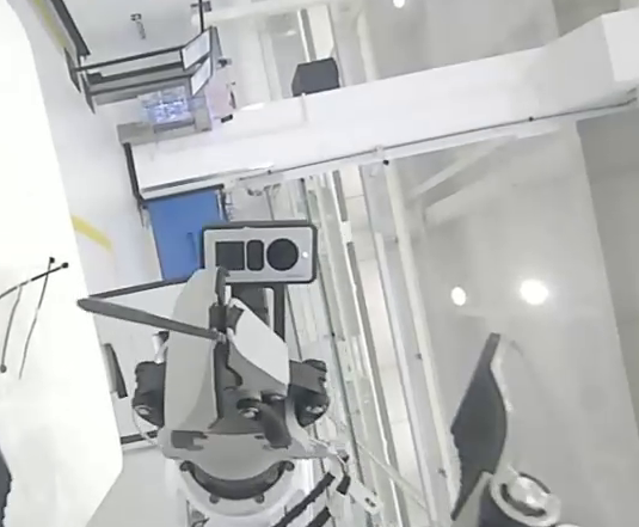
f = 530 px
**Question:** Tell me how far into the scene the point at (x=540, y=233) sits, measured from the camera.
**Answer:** approximately 4.052 m

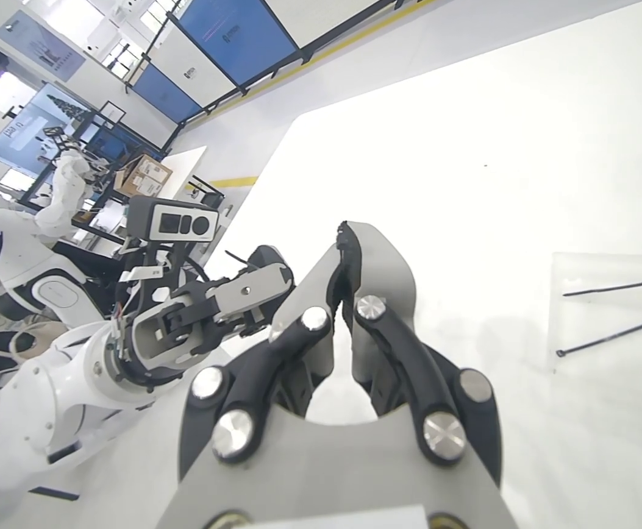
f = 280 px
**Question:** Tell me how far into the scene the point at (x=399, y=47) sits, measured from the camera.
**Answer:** approximately 1.700 m

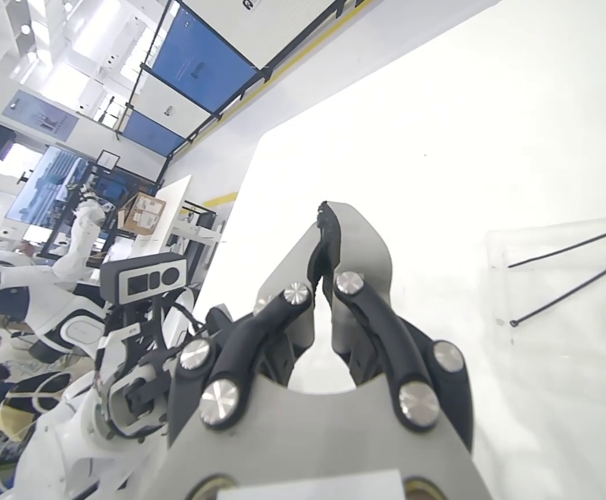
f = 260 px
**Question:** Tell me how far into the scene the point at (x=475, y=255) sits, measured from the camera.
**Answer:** approximately 0.237 m

